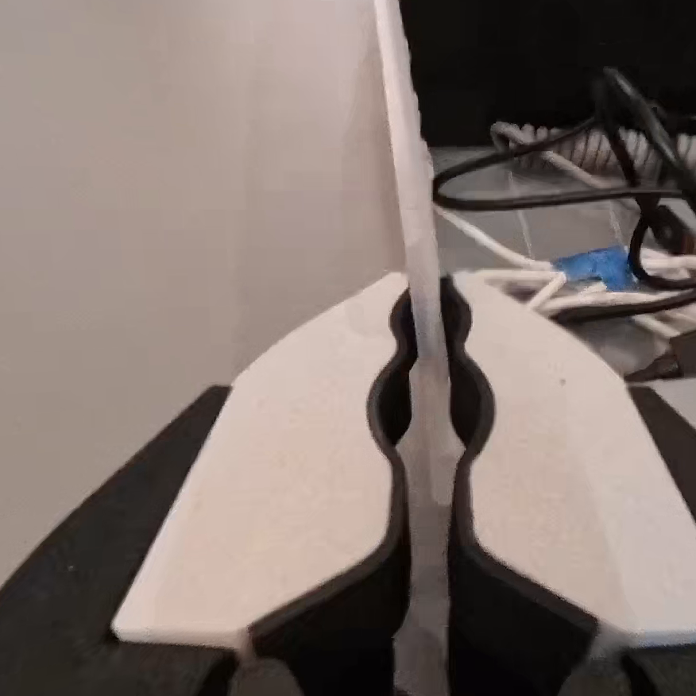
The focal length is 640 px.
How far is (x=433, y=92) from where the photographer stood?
21.8cm

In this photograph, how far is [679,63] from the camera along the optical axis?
0.204 m

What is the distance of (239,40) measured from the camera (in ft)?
0.969

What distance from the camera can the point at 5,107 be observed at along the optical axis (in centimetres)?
27.5

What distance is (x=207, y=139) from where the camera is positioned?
0.261 metres

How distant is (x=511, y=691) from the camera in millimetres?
150

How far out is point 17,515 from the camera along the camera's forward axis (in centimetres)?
18.6

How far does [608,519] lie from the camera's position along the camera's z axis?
0.071 meters
